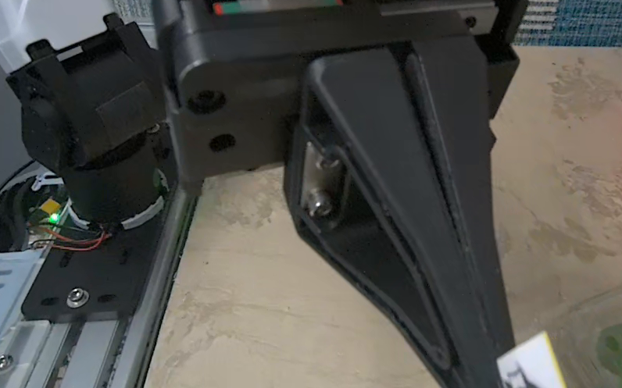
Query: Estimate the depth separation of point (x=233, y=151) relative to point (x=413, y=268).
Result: 1.1 inches
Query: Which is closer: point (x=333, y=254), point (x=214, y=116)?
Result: point (x=214, y=116)
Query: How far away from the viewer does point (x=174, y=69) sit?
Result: 5.1 inches
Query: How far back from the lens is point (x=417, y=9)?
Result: 5.4 inches
